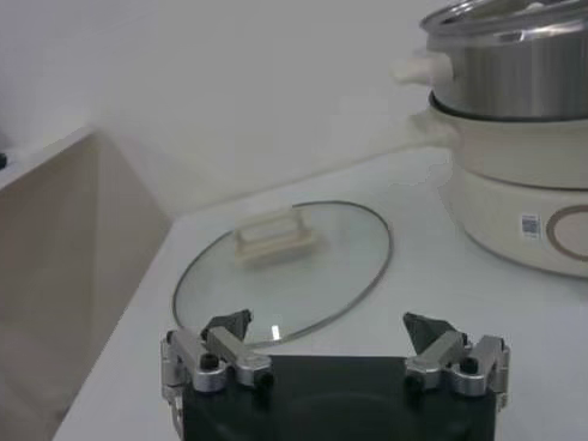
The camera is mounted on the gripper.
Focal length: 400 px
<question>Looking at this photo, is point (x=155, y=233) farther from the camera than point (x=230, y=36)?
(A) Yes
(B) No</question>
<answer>A</answer>
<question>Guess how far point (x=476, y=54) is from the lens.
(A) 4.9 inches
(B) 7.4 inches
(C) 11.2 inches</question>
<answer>C</answer>
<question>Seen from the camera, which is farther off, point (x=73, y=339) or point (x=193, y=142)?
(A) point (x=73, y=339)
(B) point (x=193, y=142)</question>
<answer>A</answer>
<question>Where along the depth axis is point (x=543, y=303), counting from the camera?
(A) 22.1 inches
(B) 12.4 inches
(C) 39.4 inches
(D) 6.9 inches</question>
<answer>B</answer>
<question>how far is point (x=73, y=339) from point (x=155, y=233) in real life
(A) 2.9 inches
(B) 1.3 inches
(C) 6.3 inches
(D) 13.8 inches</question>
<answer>D</answer>
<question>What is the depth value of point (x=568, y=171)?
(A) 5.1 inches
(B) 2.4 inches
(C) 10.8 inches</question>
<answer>C</answer>
